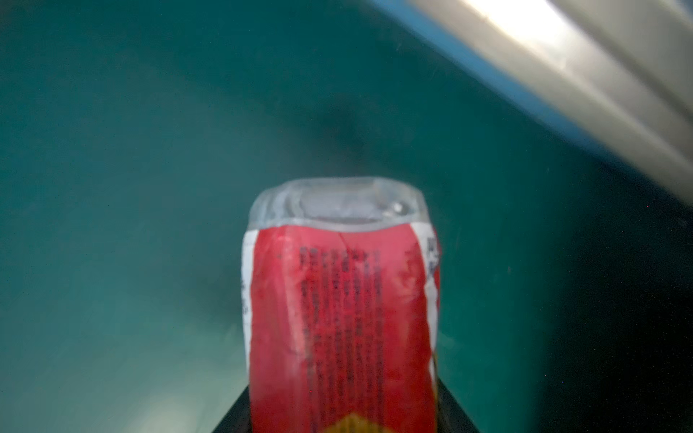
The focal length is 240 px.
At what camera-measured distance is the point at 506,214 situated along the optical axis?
0.151 meters

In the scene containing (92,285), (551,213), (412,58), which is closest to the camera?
(92,285)

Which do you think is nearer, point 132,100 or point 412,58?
point 132,100

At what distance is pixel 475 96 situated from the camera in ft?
0.472

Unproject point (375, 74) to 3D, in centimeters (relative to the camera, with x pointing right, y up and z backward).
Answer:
(1.8, 8.0, -13.0)

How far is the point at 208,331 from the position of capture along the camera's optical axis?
11.3cm

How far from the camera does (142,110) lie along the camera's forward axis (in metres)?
0.106

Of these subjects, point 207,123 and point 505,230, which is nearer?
point 207,123

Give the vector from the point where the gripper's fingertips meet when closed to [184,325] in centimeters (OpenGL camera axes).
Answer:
(-7.1, 1.2, -1.6)

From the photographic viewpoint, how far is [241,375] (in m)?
0.116

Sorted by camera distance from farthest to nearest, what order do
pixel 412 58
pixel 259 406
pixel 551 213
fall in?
pixel 551 213 > pixel 412 58 > pixel 259 406

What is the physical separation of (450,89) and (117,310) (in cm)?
19.6

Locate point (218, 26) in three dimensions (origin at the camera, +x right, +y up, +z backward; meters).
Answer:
(-0.057, 0.090, -0.112)

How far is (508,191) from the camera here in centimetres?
15.1

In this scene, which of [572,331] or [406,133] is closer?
[406,133]

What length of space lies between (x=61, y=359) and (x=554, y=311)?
0.266 metres

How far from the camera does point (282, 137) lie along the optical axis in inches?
4.70

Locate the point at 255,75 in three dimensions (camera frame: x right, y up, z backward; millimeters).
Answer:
(-42, 71, -116)

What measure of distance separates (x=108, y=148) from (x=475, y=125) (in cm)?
18.6

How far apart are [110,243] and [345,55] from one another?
13.7 cm

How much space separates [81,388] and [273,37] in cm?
16.9

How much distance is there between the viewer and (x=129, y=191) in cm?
10.5

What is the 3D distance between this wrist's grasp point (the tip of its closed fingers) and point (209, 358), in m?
0.064

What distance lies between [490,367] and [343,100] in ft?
0.559

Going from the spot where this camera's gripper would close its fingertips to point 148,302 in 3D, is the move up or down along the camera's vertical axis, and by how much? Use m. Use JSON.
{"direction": "up", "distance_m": 0.023}

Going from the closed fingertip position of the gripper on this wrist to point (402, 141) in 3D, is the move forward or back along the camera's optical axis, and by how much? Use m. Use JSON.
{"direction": "forward", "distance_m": 0.040}

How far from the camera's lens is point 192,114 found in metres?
0.110
